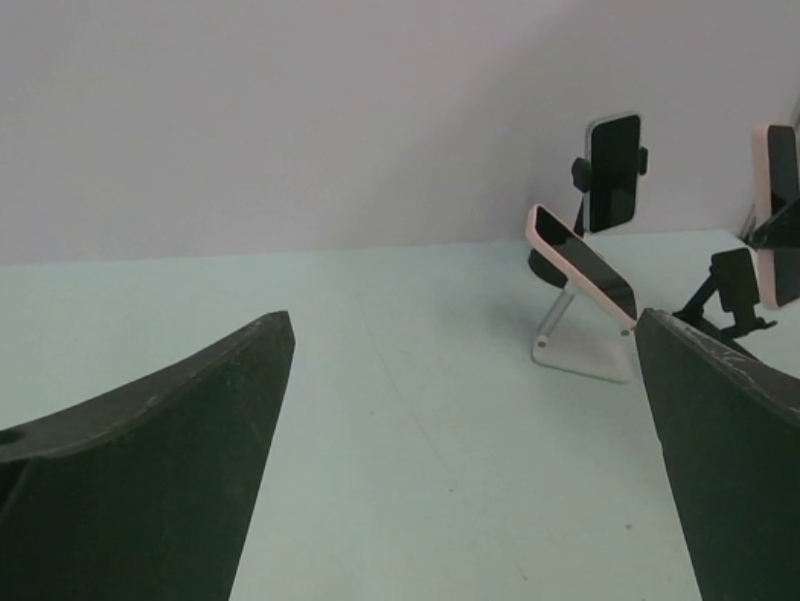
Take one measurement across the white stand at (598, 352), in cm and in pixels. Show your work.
Actual span ~ 11.5 cm
Edges: (545, 317), (633, 376)
Span in pixels = sqrt((633 - 545)**2 + (376 - 317)**2) = 106 px
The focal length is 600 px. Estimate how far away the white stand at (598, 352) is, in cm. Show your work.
Depth = focal length * actual span / span in pixels = 600 * 11.5 / 106 = 65.1 cm
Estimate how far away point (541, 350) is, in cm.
65.7
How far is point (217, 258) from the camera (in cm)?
71.4
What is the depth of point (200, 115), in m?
0.63
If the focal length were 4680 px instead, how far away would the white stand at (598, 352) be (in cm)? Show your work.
Depth = focal length * actual span / span in pixels = 4680 * 11.5 / 106 = 507.7 cm
